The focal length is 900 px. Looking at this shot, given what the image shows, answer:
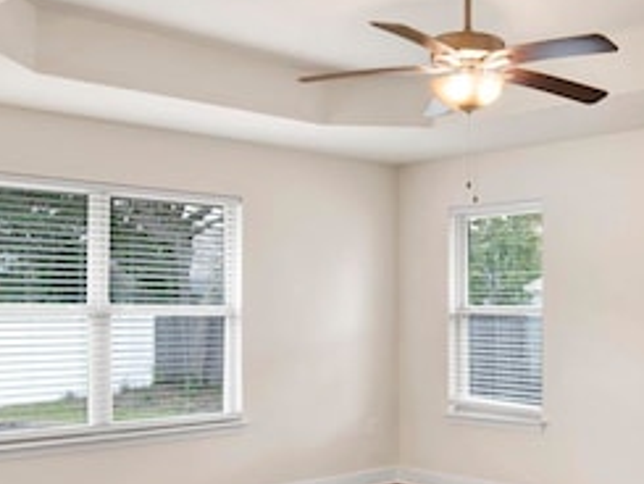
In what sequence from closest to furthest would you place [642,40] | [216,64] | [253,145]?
[642,40] → [216,64] → [253,145]

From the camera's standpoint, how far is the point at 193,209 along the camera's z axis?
6.20m

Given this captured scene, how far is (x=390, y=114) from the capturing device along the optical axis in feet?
18.8

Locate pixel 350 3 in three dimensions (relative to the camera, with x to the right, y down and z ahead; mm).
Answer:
(160, -1102, 4387)

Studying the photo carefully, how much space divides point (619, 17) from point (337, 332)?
128 inches

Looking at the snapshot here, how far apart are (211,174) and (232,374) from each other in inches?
52.1

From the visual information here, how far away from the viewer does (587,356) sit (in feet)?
18.4

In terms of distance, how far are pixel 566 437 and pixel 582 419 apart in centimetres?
18

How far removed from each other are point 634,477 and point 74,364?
341 cm

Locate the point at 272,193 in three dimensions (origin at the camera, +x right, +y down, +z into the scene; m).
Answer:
(-0.30, -0.32, 6.43)

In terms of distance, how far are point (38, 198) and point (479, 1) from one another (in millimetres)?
2814

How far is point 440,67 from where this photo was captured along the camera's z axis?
3.54m

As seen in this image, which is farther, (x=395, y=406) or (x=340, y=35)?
(x=395, y=406)

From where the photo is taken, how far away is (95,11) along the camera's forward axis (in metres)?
4.81

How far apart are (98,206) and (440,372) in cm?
260

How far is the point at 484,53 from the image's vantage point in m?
3.41

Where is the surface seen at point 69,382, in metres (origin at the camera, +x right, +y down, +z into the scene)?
(-1.41, 0.83, 5.65)

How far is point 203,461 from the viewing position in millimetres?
6051

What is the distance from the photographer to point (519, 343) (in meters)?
6.14

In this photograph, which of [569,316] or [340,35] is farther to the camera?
[569,316]

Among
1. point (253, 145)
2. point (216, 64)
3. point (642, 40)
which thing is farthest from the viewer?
point (253, 145)

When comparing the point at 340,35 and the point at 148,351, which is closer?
the point at 340,35

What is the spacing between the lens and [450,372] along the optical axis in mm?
6602
